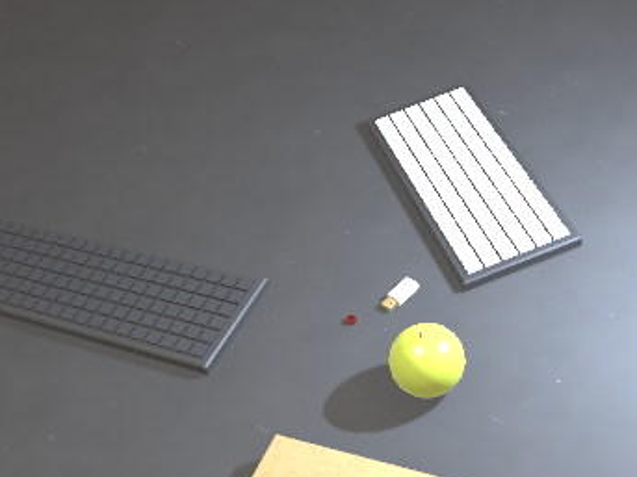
the keyboard at (472,188) → the spot at (558,214) length: 0.10 m
depth reading for the keyboard at (472,188): 1.28 m
sensor-to-spot at (190,197) distance: 1.40 m
the spot at (292,459) to the spot at (103,283) dist: 0.36 m
the spot at (270,344) depth from viewpoint: 1.20 m
measured distance the spot at (190,197) to the spot at (270,344): 0.27 m
